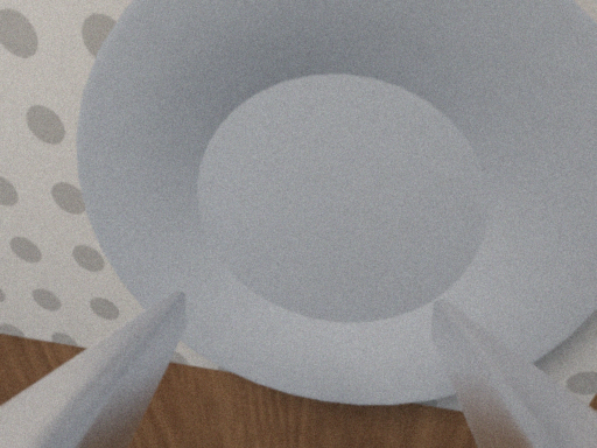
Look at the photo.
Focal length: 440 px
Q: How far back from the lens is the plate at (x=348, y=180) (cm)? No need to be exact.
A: 16 centimetres
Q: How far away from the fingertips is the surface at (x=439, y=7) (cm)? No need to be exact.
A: 9 centimetres
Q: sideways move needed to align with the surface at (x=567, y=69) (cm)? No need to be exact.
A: right: 7 centimetres
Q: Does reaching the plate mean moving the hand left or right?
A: right
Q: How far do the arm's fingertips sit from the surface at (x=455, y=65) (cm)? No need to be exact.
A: 8 centimetres
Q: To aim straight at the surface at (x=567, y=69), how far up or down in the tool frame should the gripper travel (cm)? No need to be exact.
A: up: 6 centimetres
